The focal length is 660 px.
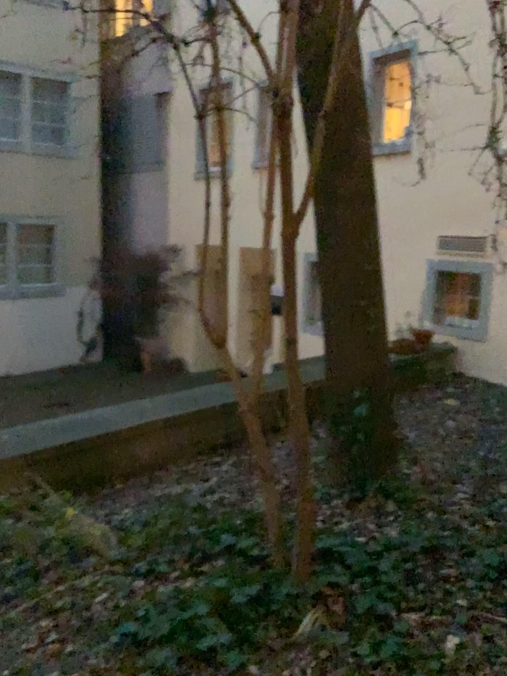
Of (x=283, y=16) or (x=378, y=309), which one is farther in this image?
(x=378, y=309)

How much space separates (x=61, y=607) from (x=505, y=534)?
6.51ft

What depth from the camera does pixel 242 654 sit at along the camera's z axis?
7.56ft

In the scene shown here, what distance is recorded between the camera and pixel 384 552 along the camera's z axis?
2.81 meters

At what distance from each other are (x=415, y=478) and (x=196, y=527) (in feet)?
3.57

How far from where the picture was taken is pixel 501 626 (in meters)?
2.49

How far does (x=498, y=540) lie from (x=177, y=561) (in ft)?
4.74

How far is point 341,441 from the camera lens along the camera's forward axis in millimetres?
3578

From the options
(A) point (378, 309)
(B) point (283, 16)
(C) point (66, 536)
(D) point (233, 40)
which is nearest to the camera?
(B) point (283, 16)

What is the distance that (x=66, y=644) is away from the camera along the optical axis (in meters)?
2.41

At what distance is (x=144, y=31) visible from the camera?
9.85 ft

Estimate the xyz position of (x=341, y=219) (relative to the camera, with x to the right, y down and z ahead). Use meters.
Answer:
(0.45, -0.61, 3.41)

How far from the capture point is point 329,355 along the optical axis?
3.56 m

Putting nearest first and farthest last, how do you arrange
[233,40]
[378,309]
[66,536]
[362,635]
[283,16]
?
1. [283,16]
2. [362,635]
3. [233,40]
4. [66,536]
5. [378,309]

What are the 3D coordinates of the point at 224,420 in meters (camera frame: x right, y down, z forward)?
(-0.21, 0.59, 4.78)

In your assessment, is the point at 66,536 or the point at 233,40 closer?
the point at 233,40

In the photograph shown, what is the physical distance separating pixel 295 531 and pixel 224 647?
1.75 feet

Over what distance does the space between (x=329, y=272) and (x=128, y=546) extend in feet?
5.55

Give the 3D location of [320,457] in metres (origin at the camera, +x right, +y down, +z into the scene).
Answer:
(0.35, 0.63, 3.54)

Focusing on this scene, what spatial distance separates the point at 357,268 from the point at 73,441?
6.59 feet

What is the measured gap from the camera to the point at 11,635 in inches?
98.0

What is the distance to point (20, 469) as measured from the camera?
3.75 metres
